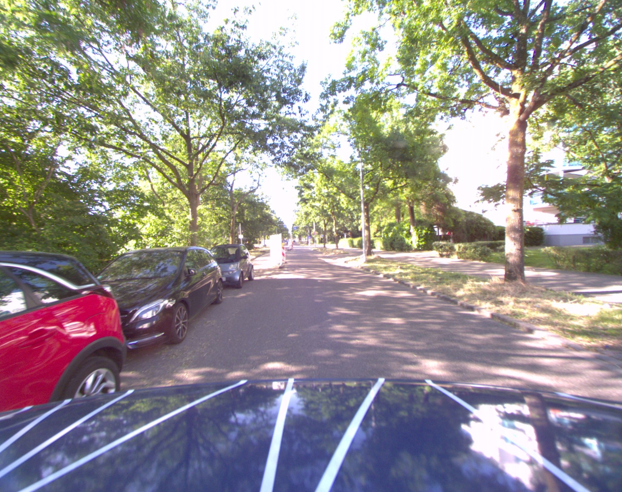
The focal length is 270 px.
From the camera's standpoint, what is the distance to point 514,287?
269 inches

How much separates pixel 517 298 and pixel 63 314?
8052 mm

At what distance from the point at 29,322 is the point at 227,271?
7.03 m

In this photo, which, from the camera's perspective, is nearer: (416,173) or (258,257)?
(416,173)

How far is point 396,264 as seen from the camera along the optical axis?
1596 cm

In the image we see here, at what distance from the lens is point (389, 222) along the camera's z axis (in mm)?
33988

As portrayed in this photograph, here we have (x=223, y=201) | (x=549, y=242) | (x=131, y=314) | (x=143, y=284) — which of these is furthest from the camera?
(x=223, y=201)

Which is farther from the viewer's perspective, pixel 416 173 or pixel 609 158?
pixel 416 173

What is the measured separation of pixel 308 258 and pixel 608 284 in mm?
18384

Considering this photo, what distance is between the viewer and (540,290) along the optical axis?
26.8 feet

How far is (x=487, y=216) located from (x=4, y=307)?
53.9ft

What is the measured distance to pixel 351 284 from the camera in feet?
34.0

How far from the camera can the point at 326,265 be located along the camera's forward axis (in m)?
17.9

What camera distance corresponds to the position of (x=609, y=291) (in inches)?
304

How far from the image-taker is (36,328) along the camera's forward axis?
174cm

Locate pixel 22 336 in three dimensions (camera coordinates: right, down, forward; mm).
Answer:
(-1914, 599, 1631)

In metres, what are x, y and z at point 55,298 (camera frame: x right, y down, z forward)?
(-1.98, 0.41, 1.92)

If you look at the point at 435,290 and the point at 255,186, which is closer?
the point at 435,290

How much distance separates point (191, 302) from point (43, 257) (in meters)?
3.45

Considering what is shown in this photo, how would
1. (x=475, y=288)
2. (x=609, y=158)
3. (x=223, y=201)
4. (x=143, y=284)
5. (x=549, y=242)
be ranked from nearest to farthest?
(x=143, y=284), (x=475, y=288), (x=609, y=158), (x=549, y=242), (x=223, y=201)

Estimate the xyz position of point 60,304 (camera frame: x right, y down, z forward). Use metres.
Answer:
(-1.98, 0.46, 1.96)

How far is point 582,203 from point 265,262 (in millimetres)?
17478

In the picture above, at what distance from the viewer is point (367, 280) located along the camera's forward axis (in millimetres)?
11463
